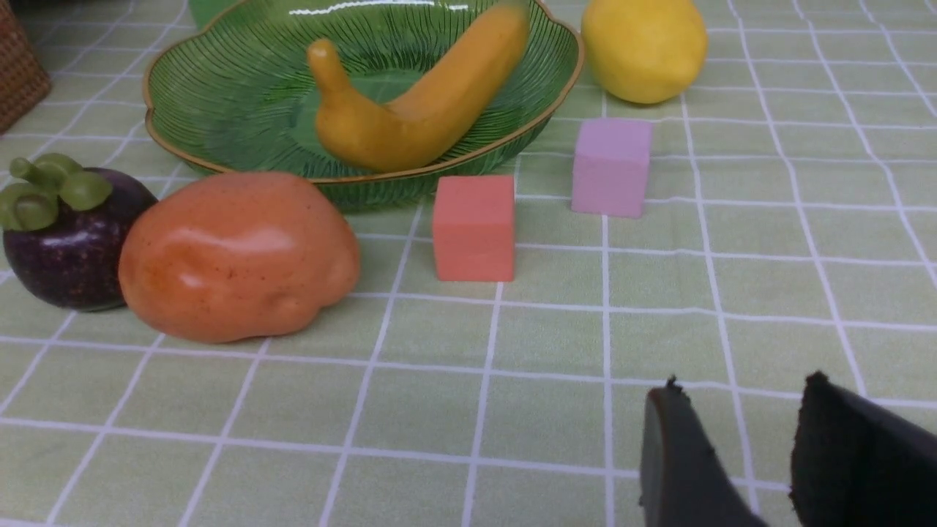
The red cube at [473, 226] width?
approximately 3.5 cm
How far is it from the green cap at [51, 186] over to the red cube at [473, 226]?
approximately 17.6 cm
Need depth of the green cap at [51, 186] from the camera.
approximately 27.6 cm
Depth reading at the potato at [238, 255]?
approximately 25.4 cm
